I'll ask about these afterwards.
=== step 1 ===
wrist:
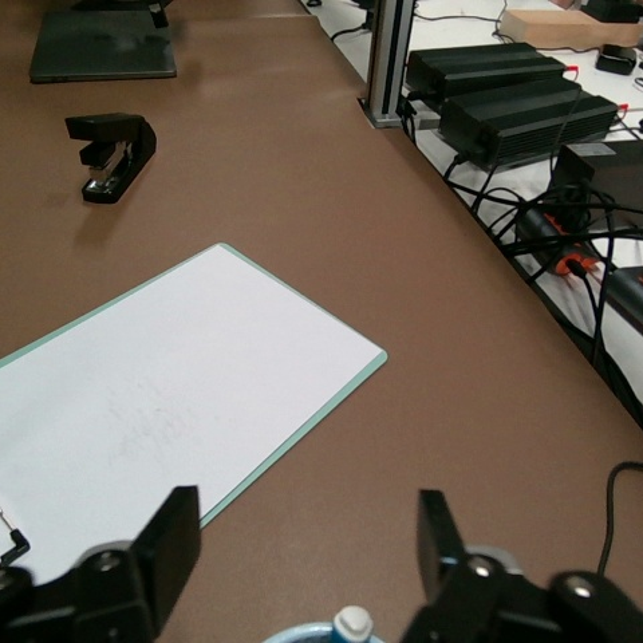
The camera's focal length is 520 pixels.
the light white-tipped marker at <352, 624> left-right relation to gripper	Right
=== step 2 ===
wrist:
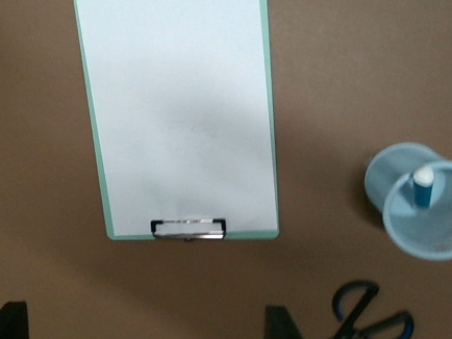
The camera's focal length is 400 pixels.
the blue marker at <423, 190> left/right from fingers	Right: 9.1 in
